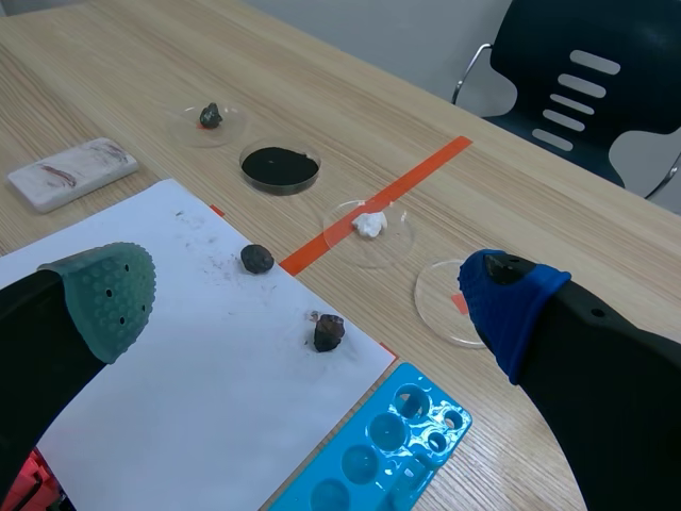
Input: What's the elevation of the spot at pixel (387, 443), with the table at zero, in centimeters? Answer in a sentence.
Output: Measured up from the table, the spot at pixel (387, 443) is at 7.3cm.
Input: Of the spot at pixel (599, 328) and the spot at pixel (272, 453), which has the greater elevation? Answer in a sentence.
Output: The one that's higher is the spot at pixel (599, 328).
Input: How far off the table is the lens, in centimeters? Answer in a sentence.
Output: The lens's height over the table is 29.7cm.
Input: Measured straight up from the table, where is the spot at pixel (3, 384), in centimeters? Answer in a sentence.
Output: The spot at pixel (3, 384) is 22.1cm above the table.
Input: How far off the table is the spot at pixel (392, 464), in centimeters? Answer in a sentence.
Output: Relative to the table, the height of the spot at pixel (392, 464) is 7.4cm.
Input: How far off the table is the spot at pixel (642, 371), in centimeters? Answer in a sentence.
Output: The spot at pixel (642, 371) is 24.1cm above the table.
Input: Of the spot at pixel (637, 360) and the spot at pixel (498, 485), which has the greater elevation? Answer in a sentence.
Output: The one that's higher is the spot at pixel (637, 360).
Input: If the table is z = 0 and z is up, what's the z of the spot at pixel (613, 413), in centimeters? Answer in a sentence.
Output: The spot at pixel (613, 413) is 23.0cm above the table.
